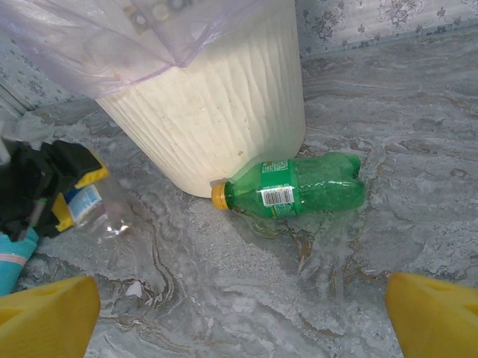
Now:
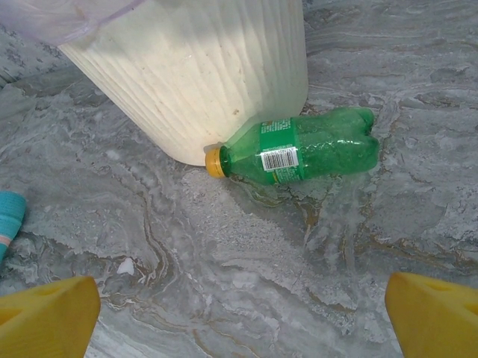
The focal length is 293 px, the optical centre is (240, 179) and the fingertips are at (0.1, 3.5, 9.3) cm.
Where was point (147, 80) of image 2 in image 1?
[165, 126]
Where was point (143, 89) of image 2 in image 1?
[161, 132]
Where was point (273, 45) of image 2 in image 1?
[274, 98]
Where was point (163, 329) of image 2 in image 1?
[167, 349]
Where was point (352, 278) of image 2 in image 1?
[340, 306]
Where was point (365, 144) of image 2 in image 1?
[353, 185]
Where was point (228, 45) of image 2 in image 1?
[236, 100]
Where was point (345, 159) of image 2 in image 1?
[335, 198]
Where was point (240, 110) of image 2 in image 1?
[244, 151]
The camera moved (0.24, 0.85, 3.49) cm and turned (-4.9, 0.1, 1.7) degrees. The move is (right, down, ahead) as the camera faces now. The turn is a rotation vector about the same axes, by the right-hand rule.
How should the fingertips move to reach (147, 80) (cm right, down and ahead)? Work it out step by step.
In image 1: (165, 126)
Lens distortion: small
With the camera's turn undone = (165, 126) rotated by (4.9, -0.1, -1.7) degrees = (161, 102)
Disparity in y = 102 - 80 = 22 px
Pixels from centre = 102 - 179 = -77 px
Depth = (focal length · move down - pixels from centre · move ahead) / disparity = (293 · 0.85 - (-77) · 3.49) / 22 = (249.05 - (-268.73)) / 22 = 517.78 / 22 = 23.5 cm
Right of the camera = (x - centre x) · depth / focal length = (147 - 240) · 23.5 / 293 = -7.5 cm
Down from the camera = (y - centre y) · depth / focal length = (80 - 179) · 23.5 / 293 = -7.9 cm
Offset = (right, down, depth) - fingertips = (-7.5, -7.9, 23.5) - (0.1, 3.5, 9.3) = (-7.6, -11.4, 14.2) cm
Between the fingers? no
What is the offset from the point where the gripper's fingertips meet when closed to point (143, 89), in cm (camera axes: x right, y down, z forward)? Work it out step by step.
In image 1: (161, 132)
Lens distortion: small, but the shift is too small to rely on once the turn is undone
Estimated depth ≈ 24.1 cm
Right of the camera = (x - centre x) · depth / focal length = (143 - 240) · 24.1 / 293 = -8.0 cm
Down from the camera = (y - centre y) · depth / focal length = (89 - 179) · 24.1 / 293 = -7.4 cm
Offset = (right, down, depth) - fingertips = (-8.0, -7.4, 24.1) - (0.1, 3.5, 9.3) = (-8.1, -10.9, 14.8) cm
Between the fingers? no
